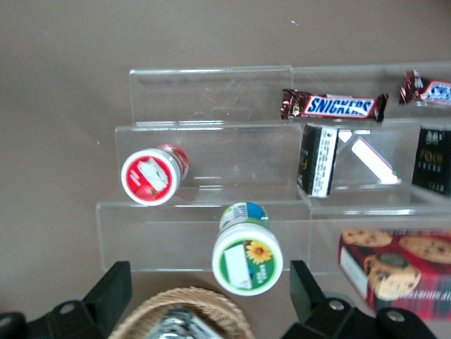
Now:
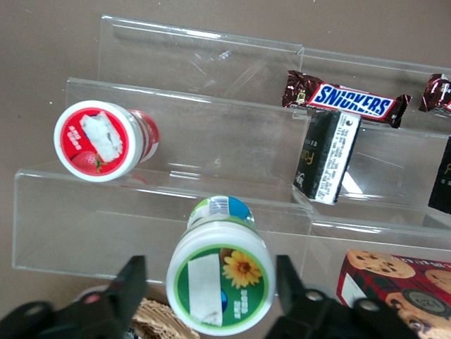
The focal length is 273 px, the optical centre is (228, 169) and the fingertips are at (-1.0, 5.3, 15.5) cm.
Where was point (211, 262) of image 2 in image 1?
[239, 250]
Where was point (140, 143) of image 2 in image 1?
[179, 173]
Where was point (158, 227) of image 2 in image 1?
[199, 230]
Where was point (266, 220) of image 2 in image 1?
[277, 216]
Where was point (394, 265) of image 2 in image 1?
[375, 238]
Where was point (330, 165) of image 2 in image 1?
[320, 168]
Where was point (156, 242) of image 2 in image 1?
[199, 241]
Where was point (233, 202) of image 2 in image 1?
[250, 206]
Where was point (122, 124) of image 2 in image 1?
[165, 164]
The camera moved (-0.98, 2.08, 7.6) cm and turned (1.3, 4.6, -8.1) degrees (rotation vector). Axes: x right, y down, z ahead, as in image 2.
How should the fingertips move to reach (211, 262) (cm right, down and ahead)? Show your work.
In image 1: (239, 250)
Lens distortion: small
Corrected for the turn = (239, 250) rotated by (-1.3, -4.6, 8.1) degrees = (205, 256)
Parallax in x = 205 - 211 = -6 px, too small to triangulate
Estimated depth ~ 13.0 cm
Right of the camera = (x - centre x) * depth / focal length = (211 - 228) * 13.0 / 273 = -0.8 cm
Down from the camera = (y - centre y) * depth / focal length = (262 - 169) * 13.0 / 273 = 4.4 cm
From the fingertips = (right, down, depth) - fingertips = (-0.8, 4.4, 13.0) - (-1.0, 5.3, 15.5) = (0.2, -0.9, -2.5) cm
Between the fingers? maybe
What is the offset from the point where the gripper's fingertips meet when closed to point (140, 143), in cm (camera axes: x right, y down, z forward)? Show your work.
In image 1: (179, 173)
Lens distortion: small
Corrected for the turn = (179, 173) rotated by (-1.3, -4.6, 8.1) degrees = (156, 171)
Parallax in y = 171 - 143 = 28 px
Pixels from centre = 171 - 169 = 2 px
Depth = (focal length * move down - pixels from centre * move ahead) / parallax = (273 * 2.08 - 2 * 7.6) / 28 = (567.84 - 15.2) / 28 = 552.64 / 28 = 19.7 cm
Right of the camera = (x - centre x) * depth / focal length = (140 - 228) * 19.7 / 273 = -6.4 cm
Down from the camera = (y - centre y) * depth / focal length = (143 - 169) * 19.7 / 273 = -1.9 cm
From the fingertips = (right, down, depth) - fingertips = (-6.4, -1.9, 19.7) - (-1.0, 5.3, 15.5) = (-5.4, -7.2, 4.2) cm
Between the fingers? no
